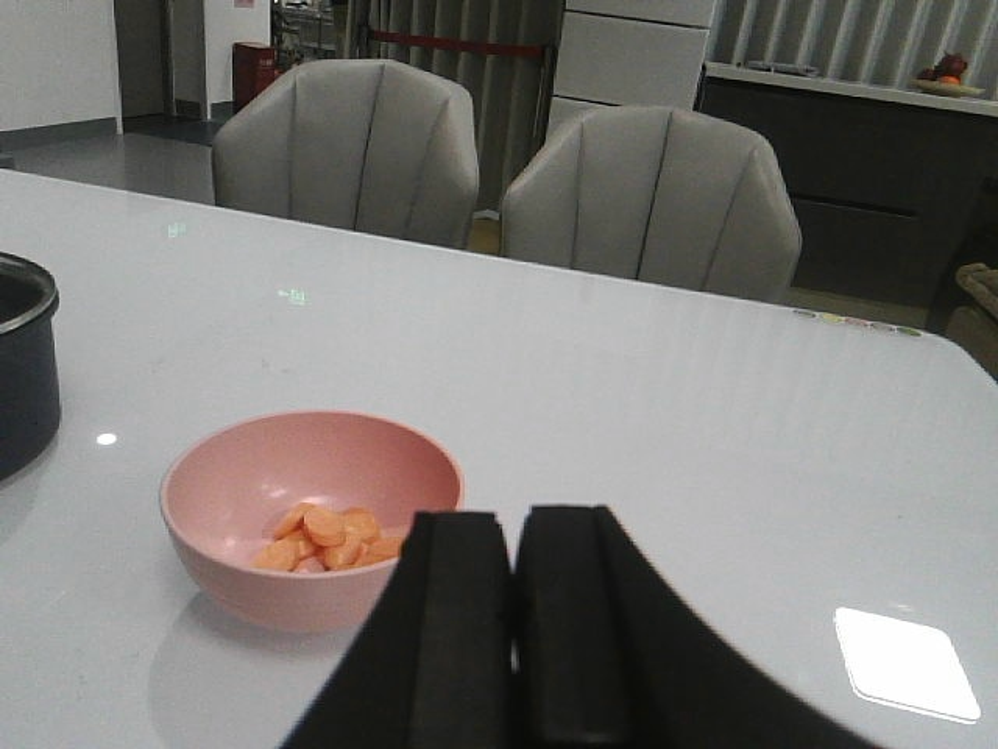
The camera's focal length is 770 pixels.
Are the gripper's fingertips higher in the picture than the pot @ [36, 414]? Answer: no
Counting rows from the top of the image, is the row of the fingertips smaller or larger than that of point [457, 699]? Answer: smaller
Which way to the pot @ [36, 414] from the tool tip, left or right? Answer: left
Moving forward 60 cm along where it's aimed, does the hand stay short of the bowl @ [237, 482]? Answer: no
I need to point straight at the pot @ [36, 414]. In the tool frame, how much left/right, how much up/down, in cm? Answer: left 25.7, down 10.8
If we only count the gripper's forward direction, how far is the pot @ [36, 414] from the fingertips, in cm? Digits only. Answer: 28.8
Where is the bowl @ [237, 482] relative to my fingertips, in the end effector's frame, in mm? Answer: left 133, down 124, forward 240
